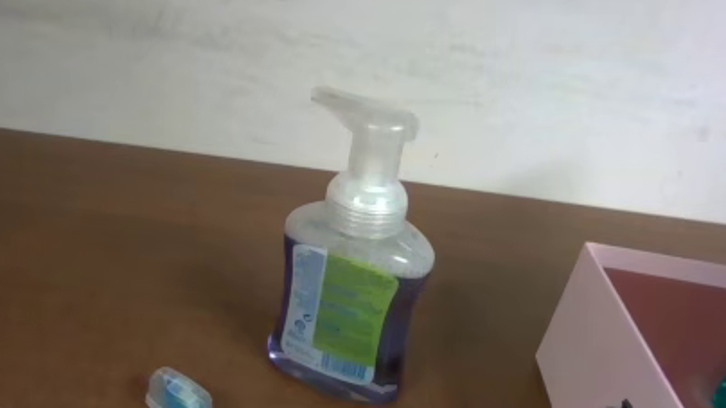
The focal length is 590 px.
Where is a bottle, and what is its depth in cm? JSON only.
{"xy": [356, 252], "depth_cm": 29.2}
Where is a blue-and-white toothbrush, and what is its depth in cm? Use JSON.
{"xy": [177, 396], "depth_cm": 30.1}
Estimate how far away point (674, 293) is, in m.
0.35
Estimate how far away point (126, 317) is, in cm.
37.9
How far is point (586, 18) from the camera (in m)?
0.55
